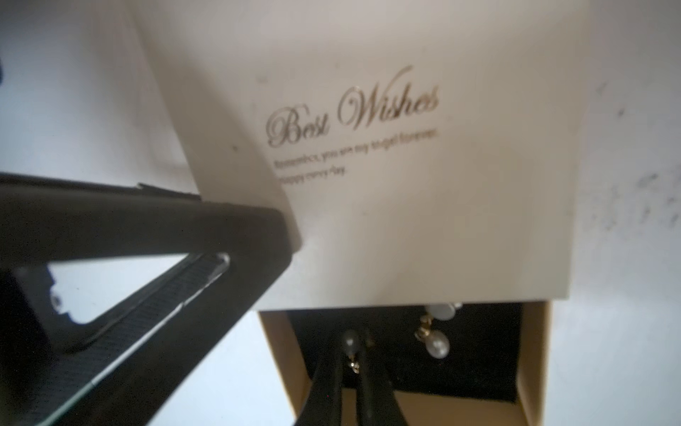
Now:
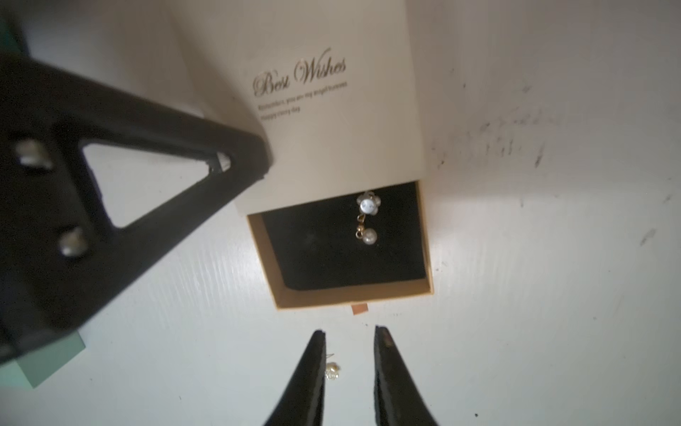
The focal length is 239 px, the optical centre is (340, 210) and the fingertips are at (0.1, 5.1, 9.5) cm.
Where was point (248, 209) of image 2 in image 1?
[261, 305]
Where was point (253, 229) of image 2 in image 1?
[268, 330]
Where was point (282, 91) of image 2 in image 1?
[315, 139]
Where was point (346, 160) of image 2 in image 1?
[426, 256]
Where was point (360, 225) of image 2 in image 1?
[423, 327]
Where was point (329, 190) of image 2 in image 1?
[391, 296]
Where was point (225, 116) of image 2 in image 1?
[221, 175]
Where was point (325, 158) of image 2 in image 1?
[388, 249]
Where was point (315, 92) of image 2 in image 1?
[375, 144]
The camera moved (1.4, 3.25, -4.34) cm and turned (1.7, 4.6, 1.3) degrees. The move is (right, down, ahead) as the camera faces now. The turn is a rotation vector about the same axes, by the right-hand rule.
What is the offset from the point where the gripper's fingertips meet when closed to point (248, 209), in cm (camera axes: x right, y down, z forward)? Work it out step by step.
Same point in image 1: (261, 305)
Lens distortion: small
Without the rotation = (261, 305) rotated by (-1.7, -4.6, -1.3) degrees = (240, 318)
Disparity in y = 318 - 209 = 109 px
Pixels from centre = 318 - 210 = 108 px
Depth = (focal length * move down - pixels from centre * move ahead) / disparity = (239 * 3.25 - 108 * (-4.34)) / 109 = (776.75 - (-468.72)) / 109 = 1245.47 / 109 = 11.4 cm
Right of the camera = (x - centre x) * depth / focal length = (248 - 340) * 11.4 / 239 = -4.4 cm
Down from the camera = (y - centre y) * depth / focal length = (209 - 210) * 11.4 / 239 = 0.0 cm
Offset = (right, down, depth) - fingertips = (-4.4, 0.0, 11.4) - (0.1, 5.1, 9.5) = (-4.5, -5.1, 1.9) cm
Is that point where the fingertips would close? no
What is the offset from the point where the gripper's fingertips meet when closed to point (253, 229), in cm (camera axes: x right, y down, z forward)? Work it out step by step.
Same point in image 1: (268, 330)
Lens distortion: small
Without the rotation = (268, 330) rotated by (-1.7, -4.6, -1.3) degrees = (248, 344)
Disparity in y = 344 - 229 = 115 px
Pixels from centre = 344 - 210 = 134 px
Depth = (focal length * move down - pixels from centre * move ahead) / disparity = (239 * 3.25 - 134 * (-4.34)) / 115 = (776.75 - (-581.56)) / 115 = 1358.31 / 115 = 11.8 cm
Right of the camera = (x - centre x) * depth / focal length = (253 - 340) * 11.8 / 239 = -4.3 cm
Down from the camera = (y - centre y) * depth / focal length = (229 - 210) * 11.8 / 239 = 0.9 cm
Offset = (right, down, depth) - fingertips = (-4.3, 0.9, 11.8) - (0.1, 5.1, 9.5) = (-4.4, -4.2, 2.3) cm
Is that point where the fingertips would close? no
